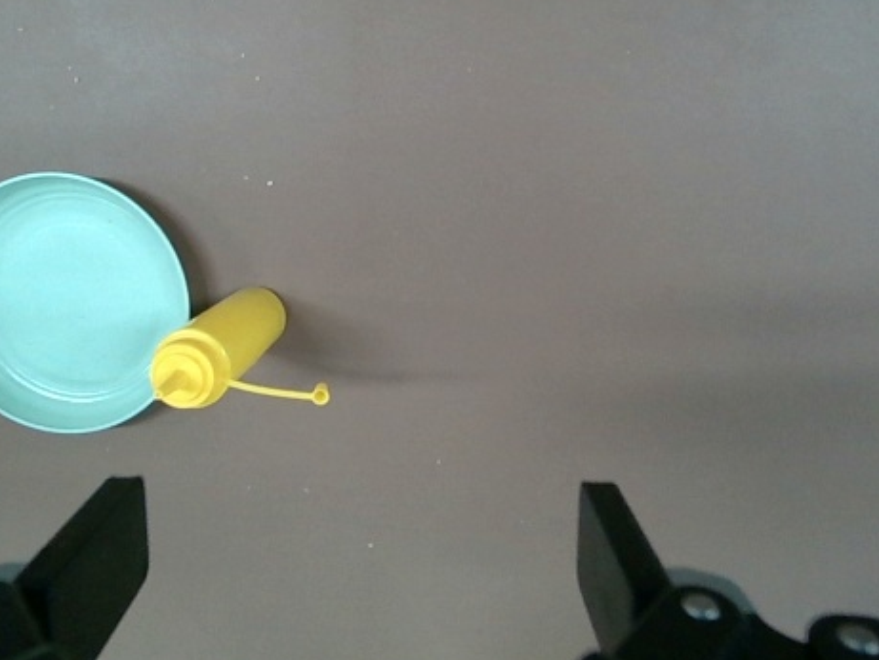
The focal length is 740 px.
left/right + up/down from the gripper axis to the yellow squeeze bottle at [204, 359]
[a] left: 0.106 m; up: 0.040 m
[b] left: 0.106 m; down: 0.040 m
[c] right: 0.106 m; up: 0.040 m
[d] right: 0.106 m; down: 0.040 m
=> b
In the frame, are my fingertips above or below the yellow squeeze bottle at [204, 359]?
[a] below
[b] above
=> a
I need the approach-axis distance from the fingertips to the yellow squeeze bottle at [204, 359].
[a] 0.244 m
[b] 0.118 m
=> a
